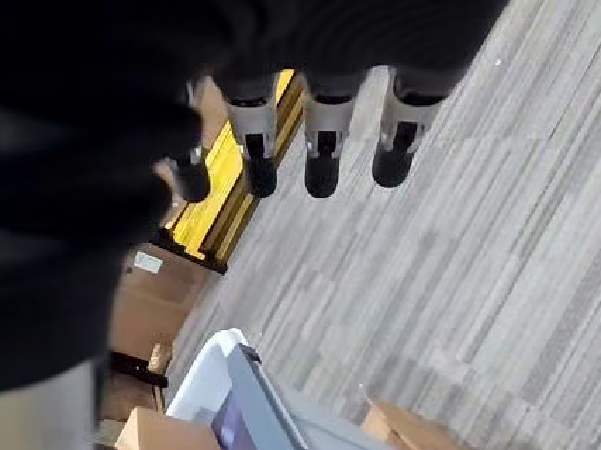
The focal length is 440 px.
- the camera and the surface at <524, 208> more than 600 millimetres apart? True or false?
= true
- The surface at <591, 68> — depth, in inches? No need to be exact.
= 35
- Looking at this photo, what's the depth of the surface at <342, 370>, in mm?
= 1021
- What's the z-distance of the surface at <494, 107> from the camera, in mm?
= 1031
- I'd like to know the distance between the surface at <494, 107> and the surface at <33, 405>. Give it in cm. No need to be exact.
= 110
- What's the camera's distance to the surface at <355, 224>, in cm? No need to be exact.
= 124
